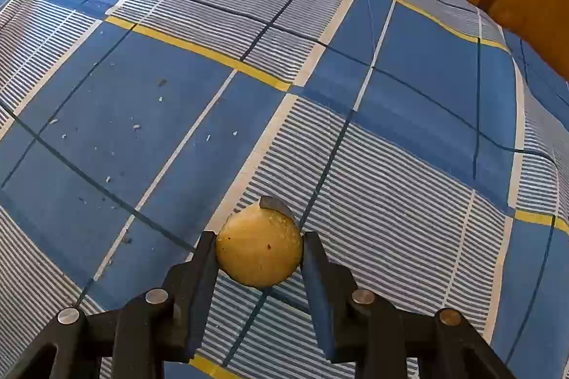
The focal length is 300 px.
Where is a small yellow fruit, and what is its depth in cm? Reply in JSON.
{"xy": [258, 244], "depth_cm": 10.8}
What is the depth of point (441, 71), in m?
0.20
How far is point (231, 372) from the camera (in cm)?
11.2
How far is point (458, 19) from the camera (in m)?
0.23
